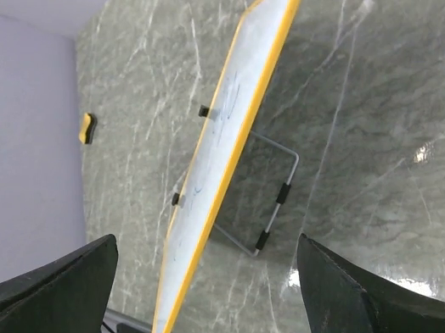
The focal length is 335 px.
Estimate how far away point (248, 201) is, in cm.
47.1
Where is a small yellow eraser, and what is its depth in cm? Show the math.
Pixel: (87, 128)
Edge pixels: (84, 144), (90, 113)
Span in pixels = √((90 - 84)² + (144 - 113)²) = 32 px
Actual span ≈ 7.7 cm
Depth = focal length · actual span / span in pixels = 335 · 7.7 / 32 = 80.6 cm
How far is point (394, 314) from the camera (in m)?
0.067
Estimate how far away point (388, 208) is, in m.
0.339
